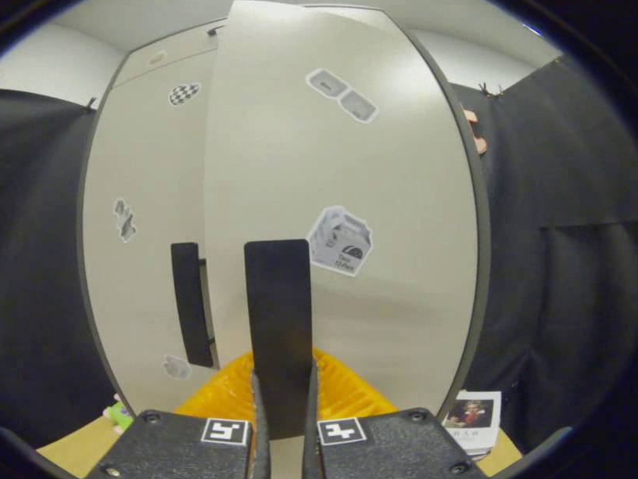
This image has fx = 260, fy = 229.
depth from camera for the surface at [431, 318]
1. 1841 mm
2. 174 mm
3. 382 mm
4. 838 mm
2.
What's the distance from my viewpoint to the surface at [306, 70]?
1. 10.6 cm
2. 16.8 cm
2.
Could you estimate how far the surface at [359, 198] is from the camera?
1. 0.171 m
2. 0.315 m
1.
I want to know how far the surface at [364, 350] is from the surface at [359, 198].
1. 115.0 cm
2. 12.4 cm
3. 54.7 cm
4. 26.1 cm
2.
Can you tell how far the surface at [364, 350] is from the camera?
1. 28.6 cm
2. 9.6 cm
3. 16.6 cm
3.
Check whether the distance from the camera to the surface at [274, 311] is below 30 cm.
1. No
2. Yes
2.
